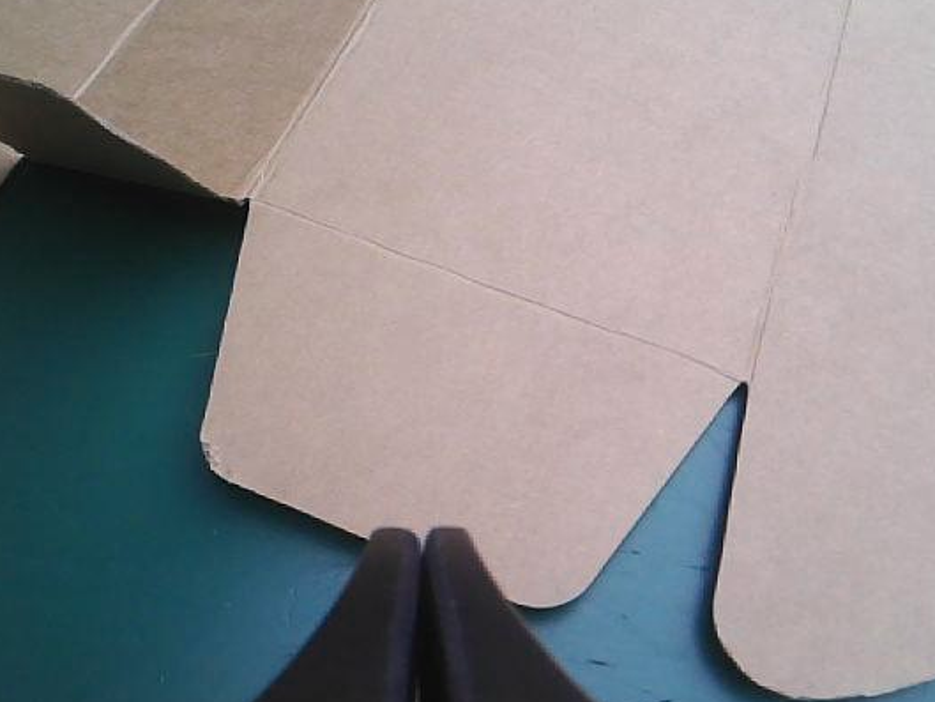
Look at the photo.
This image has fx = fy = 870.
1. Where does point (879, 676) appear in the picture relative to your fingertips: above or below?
Below
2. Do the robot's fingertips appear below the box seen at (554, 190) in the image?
Yes
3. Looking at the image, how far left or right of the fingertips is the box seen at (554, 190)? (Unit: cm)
Right 5.2 cm
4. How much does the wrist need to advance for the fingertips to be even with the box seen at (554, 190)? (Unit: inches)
8.8 in
